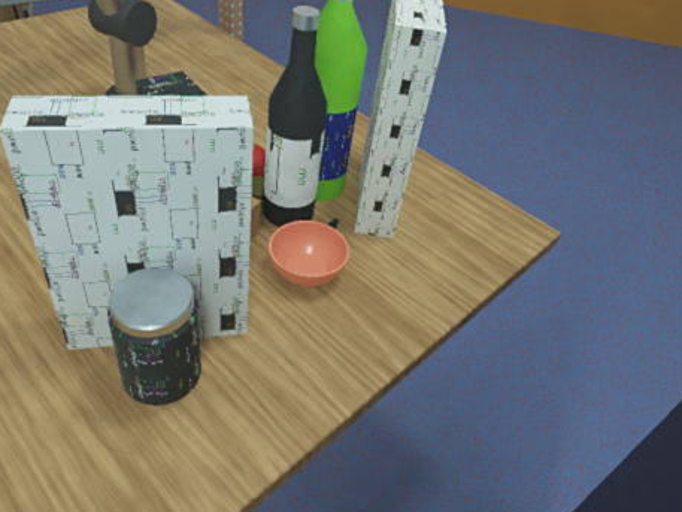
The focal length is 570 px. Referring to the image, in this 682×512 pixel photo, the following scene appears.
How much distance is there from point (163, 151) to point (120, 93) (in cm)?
55.0

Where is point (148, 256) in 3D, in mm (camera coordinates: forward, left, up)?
(554, 190, 0)

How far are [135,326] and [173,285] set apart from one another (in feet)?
0.186

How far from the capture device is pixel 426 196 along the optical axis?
91.7 centimetres

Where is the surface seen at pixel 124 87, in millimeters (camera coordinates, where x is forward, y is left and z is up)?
(930, 363, 284)

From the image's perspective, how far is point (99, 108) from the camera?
0.468 meters

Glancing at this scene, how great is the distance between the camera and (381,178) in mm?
760

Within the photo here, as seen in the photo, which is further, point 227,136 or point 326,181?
point 326,181

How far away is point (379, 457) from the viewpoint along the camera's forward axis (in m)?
1.456

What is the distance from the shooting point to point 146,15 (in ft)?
2.842

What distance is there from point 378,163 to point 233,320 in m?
0.277

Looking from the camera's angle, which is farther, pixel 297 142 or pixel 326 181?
pixel 326 181

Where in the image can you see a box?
(400, 100)

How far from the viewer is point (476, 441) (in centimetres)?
152.7

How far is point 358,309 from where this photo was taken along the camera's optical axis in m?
0.726

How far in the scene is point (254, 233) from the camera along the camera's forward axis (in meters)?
0.787

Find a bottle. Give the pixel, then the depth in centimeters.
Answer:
(296, 129), 70.2 centimeters

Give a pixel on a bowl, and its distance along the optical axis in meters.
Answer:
(308,253), 0.779 meters

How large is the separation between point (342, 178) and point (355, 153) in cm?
13.2

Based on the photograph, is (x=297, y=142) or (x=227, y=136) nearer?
(x=227, y=136)
